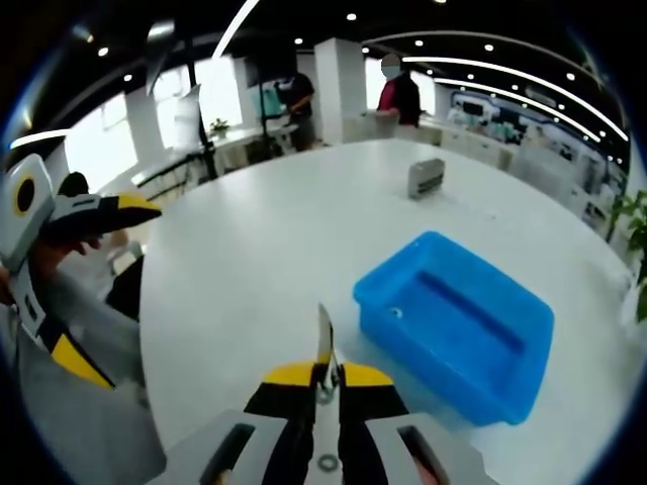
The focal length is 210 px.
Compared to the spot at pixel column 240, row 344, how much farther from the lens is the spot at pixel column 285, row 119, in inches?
68.6 inches
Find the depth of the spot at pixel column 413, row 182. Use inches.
14.4 inches
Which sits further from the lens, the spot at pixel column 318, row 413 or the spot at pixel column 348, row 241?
The spot at pixel column 348, row 241
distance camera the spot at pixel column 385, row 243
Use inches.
11.3 inches
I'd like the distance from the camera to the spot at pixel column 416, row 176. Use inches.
14.0 inches
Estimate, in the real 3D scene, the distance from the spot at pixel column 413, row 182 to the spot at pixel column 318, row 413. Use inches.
15.4 inches
